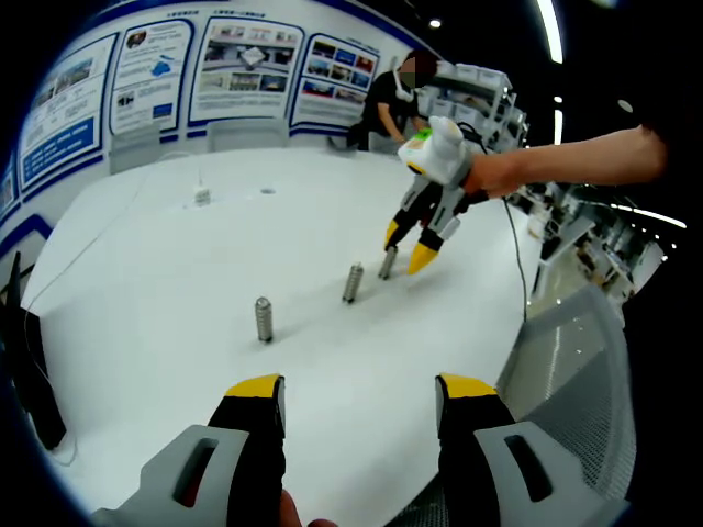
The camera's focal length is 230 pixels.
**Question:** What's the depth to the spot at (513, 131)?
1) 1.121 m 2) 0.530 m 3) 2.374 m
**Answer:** 3

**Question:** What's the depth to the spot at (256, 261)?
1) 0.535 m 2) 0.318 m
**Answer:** 2

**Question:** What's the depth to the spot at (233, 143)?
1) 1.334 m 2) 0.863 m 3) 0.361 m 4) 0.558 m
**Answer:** 2

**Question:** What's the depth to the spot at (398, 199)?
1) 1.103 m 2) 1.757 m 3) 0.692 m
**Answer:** 3

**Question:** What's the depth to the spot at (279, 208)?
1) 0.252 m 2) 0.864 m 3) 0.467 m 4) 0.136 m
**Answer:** 3

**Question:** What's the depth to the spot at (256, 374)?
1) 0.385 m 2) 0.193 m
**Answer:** 2

